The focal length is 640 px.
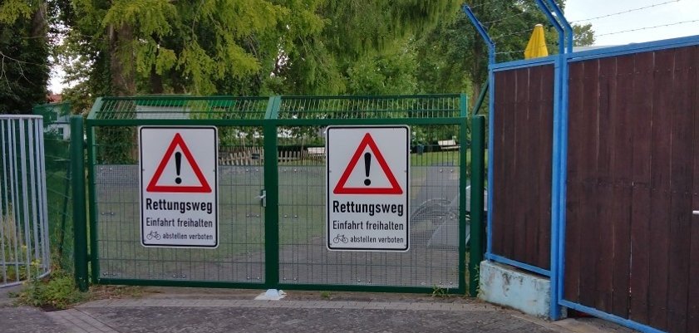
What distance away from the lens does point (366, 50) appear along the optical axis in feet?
63.3

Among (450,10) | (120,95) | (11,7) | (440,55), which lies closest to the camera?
(11,7)

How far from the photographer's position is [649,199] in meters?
4.66

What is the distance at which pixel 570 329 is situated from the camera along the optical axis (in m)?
5.36

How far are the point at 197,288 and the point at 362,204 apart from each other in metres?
2.12

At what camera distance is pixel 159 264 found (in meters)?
6.75

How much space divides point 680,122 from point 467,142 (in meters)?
2.09

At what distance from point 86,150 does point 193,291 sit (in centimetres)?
187

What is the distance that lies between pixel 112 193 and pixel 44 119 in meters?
1.47

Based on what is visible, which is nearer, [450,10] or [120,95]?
[120,95]

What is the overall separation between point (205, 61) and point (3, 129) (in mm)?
6028

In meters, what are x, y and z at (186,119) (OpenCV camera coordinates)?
(-1.66, -0.47, 6.52)

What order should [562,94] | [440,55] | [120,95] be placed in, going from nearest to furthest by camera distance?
1. [562,94]
2. [120,95]
3. [440,55]

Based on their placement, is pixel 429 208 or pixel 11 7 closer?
pixel 429 208

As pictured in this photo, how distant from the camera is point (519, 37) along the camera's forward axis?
124 ft

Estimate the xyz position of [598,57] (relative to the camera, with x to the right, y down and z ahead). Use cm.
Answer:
(197, -86, 505)

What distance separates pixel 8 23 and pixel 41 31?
4.21 metres

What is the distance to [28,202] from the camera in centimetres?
734

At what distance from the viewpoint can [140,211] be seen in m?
6.61

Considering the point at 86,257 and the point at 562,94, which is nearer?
the point at 562,94

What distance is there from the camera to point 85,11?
1268cm

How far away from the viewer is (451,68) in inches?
1655

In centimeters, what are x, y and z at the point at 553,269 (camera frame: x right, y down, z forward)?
(174, 88, 547)
